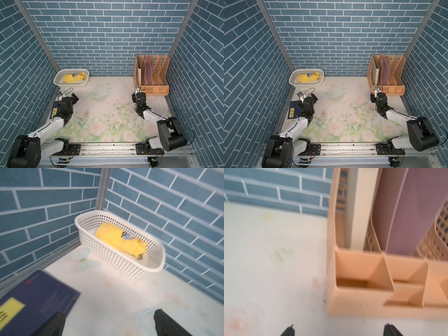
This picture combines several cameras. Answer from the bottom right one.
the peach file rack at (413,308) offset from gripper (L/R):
right by 12.9 cm
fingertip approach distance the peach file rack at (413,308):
10.2 cm
